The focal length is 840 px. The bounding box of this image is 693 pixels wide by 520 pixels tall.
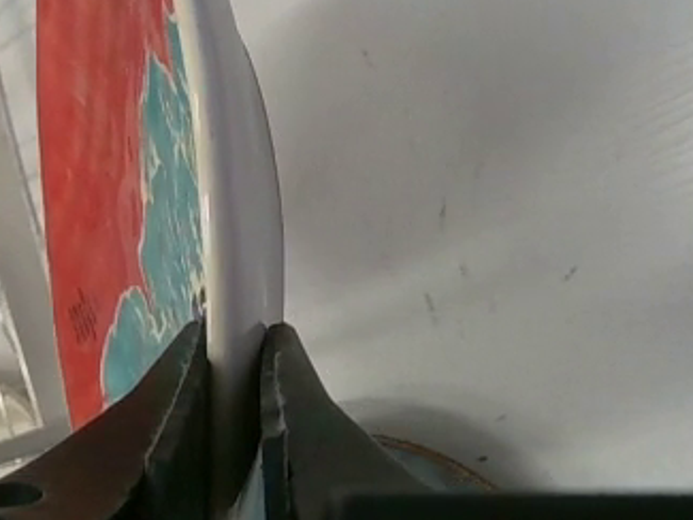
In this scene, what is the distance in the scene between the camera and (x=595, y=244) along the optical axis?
341mm

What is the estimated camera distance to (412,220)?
380 mm

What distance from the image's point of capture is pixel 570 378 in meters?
0.353

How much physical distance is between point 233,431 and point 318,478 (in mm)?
51

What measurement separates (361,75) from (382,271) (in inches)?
3.57

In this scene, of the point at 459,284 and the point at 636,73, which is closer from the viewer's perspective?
the point at 636,73

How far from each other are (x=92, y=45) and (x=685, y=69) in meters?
0.216

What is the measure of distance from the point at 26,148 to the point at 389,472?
1.550 ft

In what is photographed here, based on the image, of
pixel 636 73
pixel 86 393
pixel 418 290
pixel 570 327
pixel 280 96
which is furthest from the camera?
pixel 280 96

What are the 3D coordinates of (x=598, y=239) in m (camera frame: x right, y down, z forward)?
(0.099, -0.008, 0.341)

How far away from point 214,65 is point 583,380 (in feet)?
0.856

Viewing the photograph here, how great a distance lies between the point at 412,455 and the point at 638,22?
200 millimetres

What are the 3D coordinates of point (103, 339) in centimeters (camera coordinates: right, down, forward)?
(-8.0, 2.6, 26.9)

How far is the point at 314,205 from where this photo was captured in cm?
40.4

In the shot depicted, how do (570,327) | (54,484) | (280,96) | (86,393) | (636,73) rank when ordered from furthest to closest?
(280,96), (570,327), (636,73), (86,393), (54,484)

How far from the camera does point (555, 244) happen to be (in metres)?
0.350

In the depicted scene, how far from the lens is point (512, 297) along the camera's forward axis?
36.1 cm

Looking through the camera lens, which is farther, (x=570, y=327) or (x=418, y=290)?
(x=418, y=290)

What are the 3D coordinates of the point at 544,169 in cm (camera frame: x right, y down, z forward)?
(8.0, -3.7, 34.8)

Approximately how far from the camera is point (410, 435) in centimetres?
39.2

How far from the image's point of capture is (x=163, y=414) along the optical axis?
3.88 inches

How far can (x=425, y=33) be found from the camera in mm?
367

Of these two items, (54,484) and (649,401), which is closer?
(54,484)
